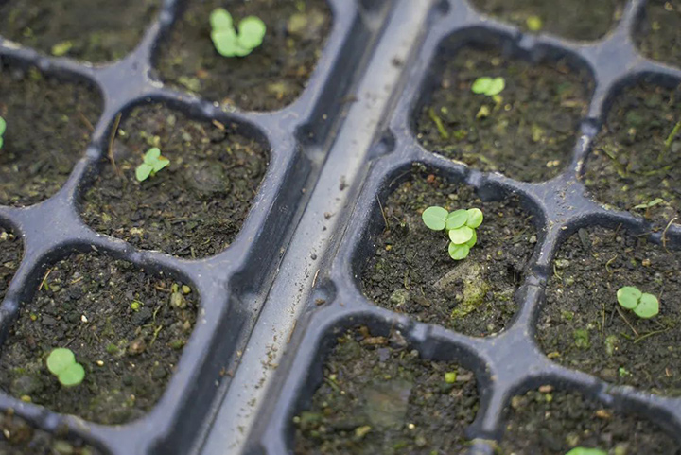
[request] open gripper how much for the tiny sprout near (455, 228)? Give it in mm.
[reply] About 13 mm.
